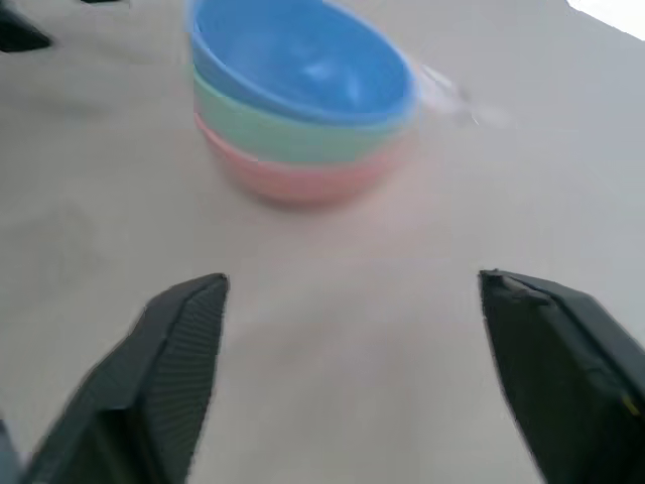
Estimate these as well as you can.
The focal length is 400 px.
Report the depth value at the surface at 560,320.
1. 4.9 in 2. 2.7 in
2
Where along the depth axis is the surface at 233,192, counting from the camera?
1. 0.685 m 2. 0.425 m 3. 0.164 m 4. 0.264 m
4
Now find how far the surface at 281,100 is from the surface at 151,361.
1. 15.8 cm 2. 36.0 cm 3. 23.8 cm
1
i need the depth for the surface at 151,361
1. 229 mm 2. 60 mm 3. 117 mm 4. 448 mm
2
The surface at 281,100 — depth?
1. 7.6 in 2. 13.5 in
1
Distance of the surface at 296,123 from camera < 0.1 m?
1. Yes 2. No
2
